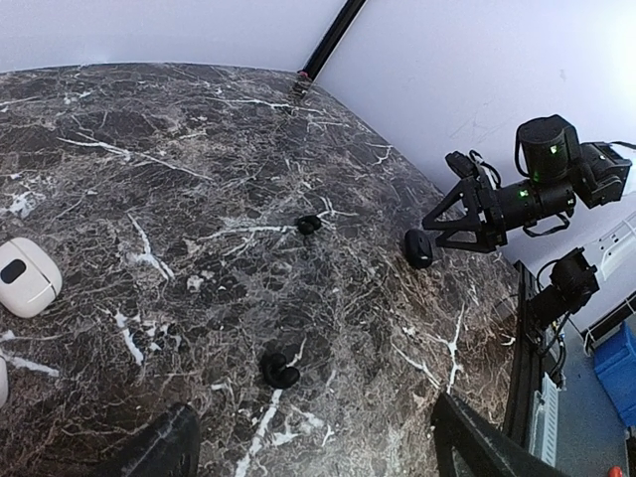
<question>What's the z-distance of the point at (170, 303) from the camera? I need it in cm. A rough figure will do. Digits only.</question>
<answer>23</answer>
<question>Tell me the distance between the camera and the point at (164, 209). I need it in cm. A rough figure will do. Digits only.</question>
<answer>28</answer>
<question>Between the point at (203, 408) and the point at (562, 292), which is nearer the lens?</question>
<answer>point at (203, 408)</answer>
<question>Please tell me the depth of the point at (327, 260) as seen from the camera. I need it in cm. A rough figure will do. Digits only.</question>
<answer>35</answer>
